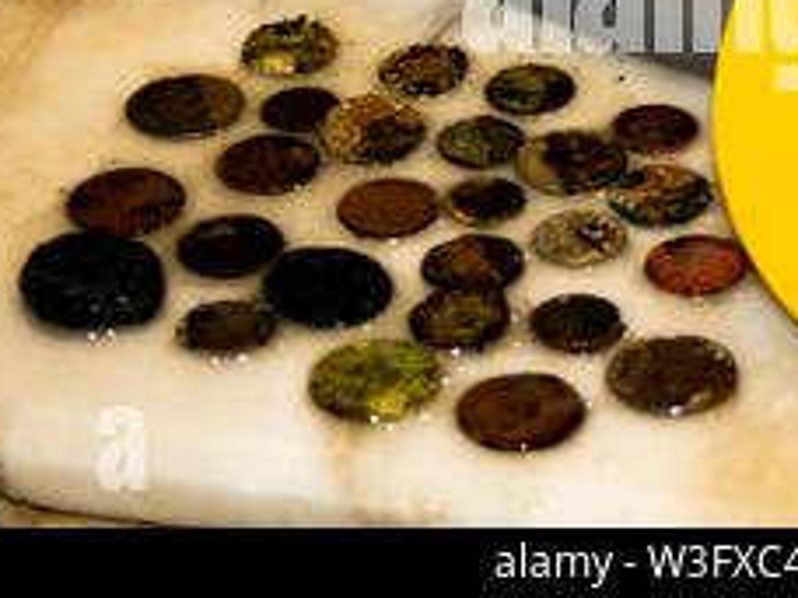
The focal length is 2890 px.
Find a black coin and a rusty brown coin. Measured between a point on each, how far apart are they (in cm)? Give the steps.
Black coin: at (92, 281), depth ≈ 48.4 cm
Rusty brown coin: at (127, 201), depth ≈ 50.7 cm
Difference across the image ≈ 1.2 cm
Depth difference = 50.7 - 48.4 = 2.3 cm
Distance = √(difference across the image² + depth difference²) = √(1.2² + 2.3²) = 2.6 cm
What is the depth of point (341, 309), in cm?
48.1
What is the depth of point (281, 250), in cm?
49.8
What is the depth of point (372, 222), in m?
0.50
